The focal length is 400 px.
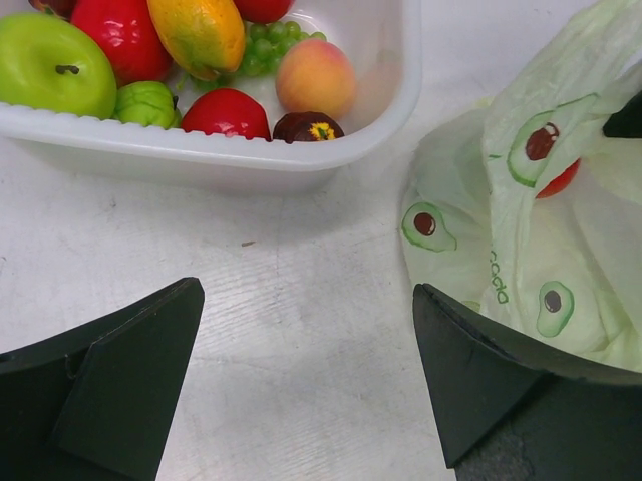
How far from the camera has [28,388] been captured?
0.06 meters

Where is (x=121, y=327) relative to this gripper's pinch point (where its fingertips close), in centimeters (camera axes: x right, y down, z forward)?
(-4.3, 0.3, -5.3)

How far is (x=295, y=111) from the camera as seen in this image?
35.9cm

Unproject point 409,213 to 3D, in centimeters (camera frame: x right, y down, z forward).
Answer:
(9.0, -3.1, 39.2)

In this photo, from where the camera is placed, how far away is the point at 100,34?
30.7 centimetres

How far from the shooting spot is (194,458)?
0.32 meters

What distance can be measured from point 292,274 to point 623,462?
0.32m

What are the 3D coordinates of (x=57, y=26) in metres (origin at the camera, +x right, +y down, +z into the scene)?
(-0.171, -0.143, 0.255)

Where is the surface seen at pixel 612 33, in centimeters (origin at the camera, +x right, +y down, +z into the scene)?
(15.8, -11.4, 21.1)

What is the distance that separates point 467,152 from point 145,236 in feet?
1.02

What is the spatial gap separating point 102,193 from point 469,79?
1.341 ft

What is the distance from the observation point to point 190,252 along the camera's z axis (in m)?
0.35

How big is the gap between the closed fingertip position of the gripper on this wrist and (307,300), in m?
0.21

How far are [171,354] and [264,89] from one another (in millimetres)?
333

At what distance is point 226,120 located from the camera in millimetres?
311

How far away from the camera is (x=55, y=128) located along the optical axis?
213 millimetres

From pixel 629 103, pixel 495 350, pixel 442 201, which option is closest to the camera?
pixel 495 350

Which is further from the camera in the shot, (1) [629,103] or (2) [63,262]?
(2) [63,262]

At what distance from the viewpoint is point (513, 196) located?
23.9 centimetres

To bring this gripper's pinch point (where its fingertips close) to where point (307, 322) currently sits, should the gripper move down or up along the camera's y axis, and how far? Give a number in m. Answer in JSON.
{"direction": "down", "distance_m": 0.052}

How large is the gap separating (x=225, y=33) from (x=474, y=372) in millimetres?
306

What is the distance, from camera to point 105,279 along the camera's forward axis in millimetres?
337

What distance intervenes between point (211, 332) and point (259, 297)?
0.05m

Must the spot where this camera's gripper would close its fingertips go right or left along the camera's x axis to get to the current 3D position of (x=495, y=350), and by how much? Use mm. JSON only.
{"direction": "right", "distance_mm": 42}

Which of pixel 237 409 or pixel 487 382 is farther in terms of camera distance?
pixel 237 409

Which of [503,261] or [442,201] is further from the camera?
[442,201]

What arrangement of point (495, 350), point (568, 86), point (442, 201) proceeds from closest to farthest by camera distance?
point (495, 350) < point (568, 86) < point (442, 201)
